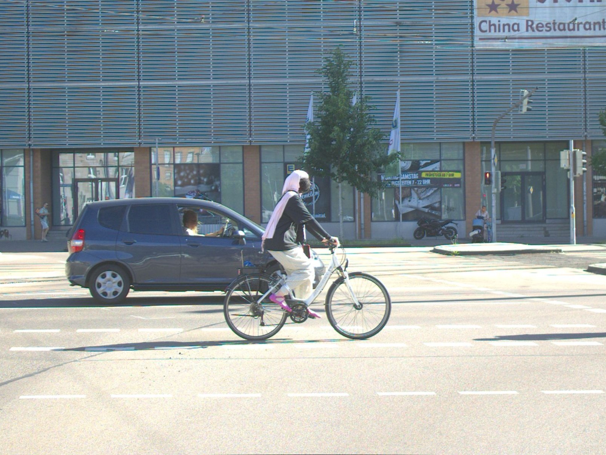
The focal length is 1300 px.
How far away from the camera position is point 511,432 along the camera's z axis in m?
8.80

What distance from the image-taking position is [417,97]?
6230cm

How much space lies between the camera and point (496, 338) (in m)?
14.1

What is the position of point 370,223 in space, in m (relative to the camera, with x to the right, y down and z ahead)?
(3.26, -0.20, 63.02)

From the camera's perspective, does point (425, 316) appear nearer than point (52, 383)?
No

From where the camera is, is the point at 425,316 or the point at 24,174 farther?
the point at 24,174

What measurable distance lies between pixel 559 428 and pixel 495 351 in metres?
4.23

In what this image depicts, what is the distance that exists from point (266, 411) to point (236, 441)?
3.95ft

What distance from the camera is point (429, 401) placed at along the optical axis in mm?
9914

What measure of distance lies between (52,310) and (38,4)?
48159 millimetres

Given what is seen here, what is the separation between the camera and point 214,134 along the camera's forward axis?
62660mm

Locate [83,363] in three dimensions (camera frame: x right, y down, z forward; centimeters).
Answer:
(-206, 127, 1221)

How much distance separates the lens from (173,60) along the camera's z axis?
62.7m

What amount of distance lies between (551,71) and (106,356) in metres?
52.1

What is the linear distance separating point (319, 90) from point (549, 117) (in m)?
11.1

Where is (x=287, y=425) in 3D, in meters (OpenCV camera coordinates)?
(-0.11, 1.36, 8.97)

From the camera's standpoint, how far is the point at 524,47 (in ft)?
203

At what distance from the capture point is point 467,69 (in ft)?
204

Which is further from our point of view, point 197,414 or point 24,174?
point 24,174

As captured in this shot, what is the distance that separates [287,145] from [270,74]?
354 centimetres

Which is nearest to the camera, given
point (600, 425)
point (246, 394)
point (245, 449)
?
point (245, 449)

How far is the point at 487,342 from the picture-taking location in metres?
13.8

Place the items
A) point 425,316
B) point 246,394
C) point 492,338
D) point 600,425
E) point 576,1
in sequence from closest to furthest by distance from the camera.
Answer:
point 600,425 → point 246,394 → point 492,338 → point 425,316 → point 576,1
